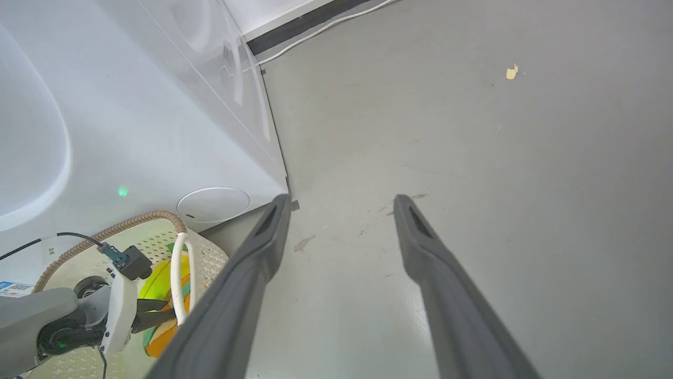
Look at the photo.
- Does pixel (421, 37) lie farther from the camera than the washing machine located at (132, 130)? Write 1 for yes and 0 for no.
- 1
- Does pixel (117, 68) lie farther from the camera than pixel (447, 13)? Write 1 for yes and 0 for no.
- 0
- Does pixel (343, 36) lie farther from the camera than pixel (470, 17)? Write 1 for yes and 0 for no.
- 1
